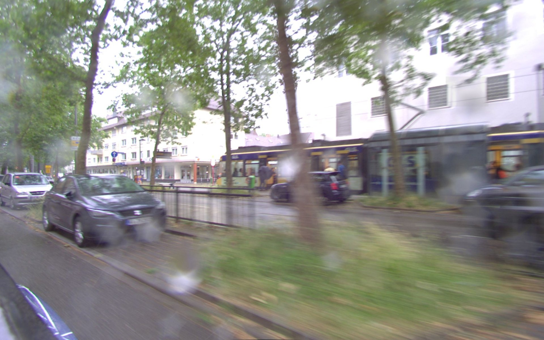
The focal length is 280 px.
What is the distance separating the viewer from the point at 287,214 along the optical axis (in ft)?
33.0

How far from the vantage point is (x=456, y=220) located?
27.4 feet

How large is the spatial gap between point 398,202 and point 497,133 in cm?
533

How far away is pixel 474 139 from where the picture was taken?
396 inches

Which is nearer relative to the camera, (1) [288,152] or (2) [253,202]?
(2) [253,202]

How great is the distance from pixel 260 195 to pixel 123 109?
12962 mm

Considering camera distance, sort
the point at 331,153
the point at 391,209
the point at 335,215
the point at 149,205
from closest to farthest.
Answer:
the point at 149,205 < the point at 335,215 < the point at 391,209 < the point at 331,153

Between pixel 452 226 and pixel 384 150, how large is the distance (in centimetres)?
377

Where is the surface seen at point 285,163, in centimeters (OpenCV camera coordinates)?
(112, -36, 1800)

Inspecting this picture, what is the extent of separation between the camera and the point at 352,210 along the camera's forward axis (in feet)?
35.0

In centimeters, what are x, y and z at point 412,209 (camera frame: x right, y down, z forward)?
(497, 134, 971)

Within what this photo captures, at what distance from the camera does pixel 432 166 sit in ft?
41.7

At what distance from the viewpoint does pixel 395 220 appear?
10.5 meters

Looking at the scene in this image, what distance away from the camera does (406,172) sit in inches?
420

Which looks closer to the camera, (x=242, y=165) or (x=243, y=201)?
(x=243, y=201)

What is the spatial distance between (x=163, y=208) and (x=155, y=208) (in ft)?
1.33

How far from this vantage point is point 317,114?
25.6 metres

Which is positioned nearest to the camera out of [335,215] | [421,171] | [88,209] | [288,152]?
[88,209]

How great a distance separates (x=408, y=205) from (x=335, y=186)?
8.95ft

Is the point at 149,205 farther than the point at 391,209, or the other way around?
the point at 391,209

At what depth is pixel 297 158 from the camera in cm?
1742

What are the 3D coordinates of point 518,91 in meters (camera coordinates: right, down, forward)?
(14.92, -4.48, 16.86)

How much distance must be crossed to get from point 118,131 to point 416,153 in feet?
199
